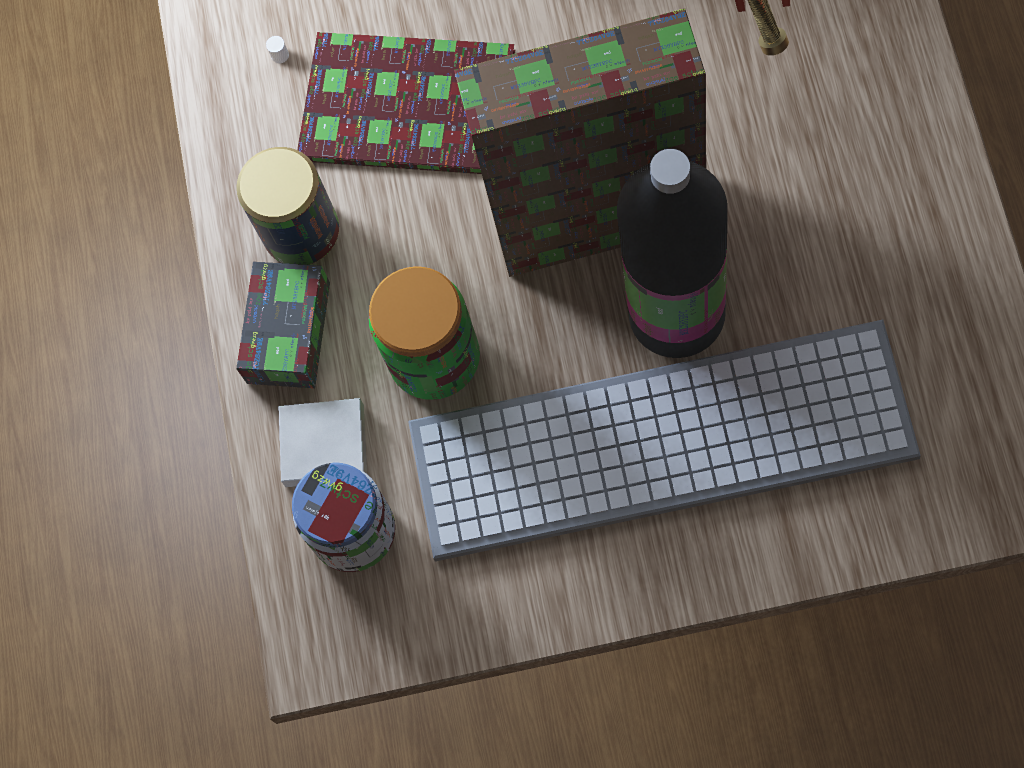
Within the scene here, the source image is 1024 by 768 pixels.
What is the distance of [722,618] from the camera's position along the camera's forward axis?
5.418 feet

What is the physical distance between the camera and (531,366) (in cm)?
174.2

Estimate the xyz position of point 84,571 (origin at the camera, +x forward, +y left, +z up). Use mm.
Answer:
(2495, 556, -244)

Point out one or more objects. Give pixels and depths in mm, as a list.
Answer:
- cap (277,49): 1847 mm
- bottle (674,254): 1508 mm

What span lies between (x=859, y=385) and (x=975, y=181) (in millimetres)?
232

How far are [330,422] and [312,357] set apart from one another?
0.206ft

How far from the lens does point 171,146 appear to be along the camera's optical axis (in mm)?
2682

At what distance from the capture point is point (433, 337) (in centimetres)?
162.5

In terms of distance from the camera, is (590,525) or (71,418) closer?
(590,525)

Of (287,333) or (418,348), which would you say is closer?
(418,348)

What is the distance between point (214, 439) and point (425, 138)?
2.770 ft

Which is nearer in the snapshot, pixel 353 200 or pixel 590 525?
pixel 590 525

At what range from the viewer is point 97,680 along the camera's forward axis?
244.7cm

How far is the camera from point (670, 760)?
2.34 metres

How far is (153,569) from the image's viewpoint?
2487mm

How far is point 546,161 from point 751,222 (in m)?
0.28

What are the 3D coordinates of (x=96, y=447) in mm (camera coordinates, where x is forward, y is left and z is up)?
(2549, 552, -84)

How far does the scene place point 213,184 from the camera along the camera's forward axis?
1.83 meters
